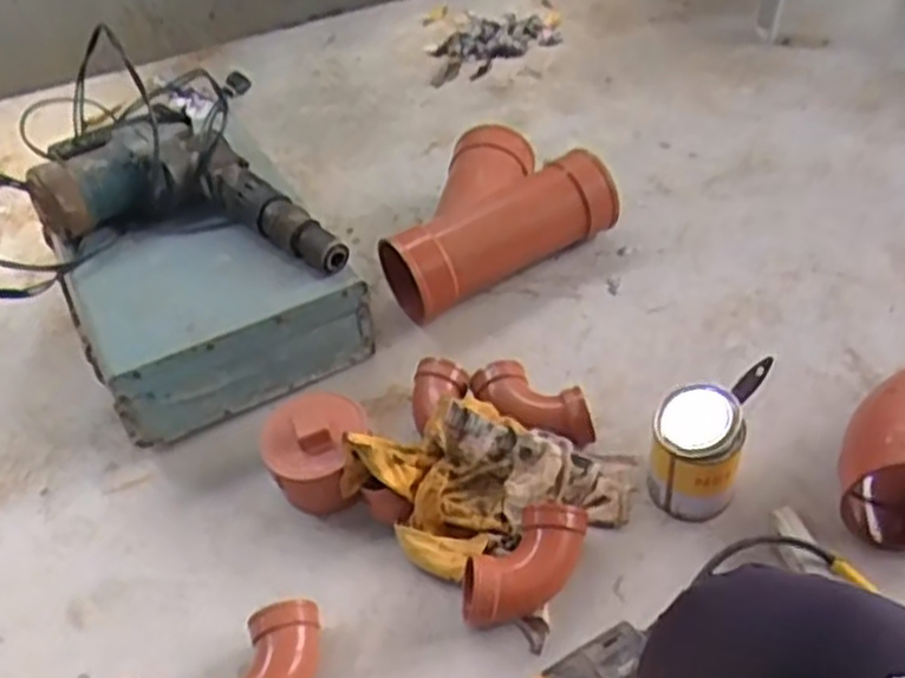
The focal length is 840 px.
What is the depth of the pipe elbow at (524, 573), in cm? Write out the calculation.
Edge pixels: (464, 621), (585, 511)
Actual size ~ 15.1 cm
Apparent size = sqrt((585 - 464)**2 + (621 - 511)**2) = 164 px
Distance from the camera = focal length * actual size / apparent size = 840 * 15.1 / 164 = 77.3 cm
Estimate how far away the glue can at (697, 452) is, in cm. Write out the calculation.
Edge pixels: (696, 384), (696, 522)
Actual size ~ 13.2 cm
Apparent size = 522 - 384 = 138 px
Distance from the camera = focal length * actual size / apparent size = 840 * 13.2 / 138 = 80.3 cm
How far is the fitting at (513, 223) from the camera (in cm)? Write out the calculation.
Edge pixels: (385, 278), (606, 166)
Actual size ~ 32.5 cm
Apparent size = sqrt((606 - 385)**2 + (278 - 166)**2) = 248 px
Distance from the camera = focal length * actual size / apparent size = 840 * 32.5 / 248 = 110.1 cm
